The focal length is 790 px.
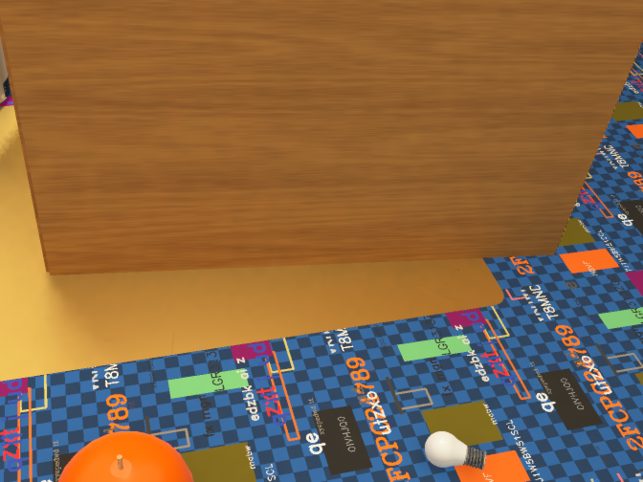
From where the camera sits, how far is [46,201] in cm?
52.4

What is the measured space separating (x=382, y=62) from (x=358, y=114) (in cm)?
3.9

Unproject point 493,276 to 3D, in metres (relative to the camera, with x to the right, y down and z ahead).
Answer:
(0.132, 0.028, 0.615)

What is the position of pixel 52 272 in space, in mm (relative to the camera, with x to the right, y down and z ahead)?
(-196, 23, 568)

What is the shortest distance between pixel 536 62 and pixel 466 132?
0.064 m

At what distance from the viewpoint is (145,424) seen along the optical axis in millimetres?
487

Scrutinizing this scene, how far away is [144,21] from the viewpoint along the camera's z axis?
17.67 inches

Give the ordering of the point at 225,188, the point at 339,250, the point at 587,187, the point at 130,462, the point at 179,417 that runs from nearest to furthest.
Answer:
the point at 130,462, the point at 179,417, the point at 225,188, the point at 339,250, the point at 587,187

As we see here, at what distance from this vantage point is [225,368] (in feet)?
1.722

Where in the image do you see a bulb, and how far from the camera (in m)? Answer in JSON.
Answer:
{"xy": [452, 451], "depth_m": 0.474}

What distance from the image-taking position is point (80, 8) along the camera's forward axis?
1.434ft

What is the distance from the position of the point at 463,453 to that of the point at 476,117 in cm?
21.9

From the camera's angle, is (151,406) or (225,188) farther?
(225,188)

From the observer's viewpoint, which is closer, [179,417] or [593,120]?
[179,417]

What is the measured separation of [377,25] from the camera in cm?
47.5

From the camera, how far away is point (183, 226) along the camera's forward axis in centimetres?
55.8

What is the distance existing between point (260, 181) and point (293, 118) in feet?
0.180

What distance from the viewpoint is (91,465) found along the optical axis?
1.283 ft
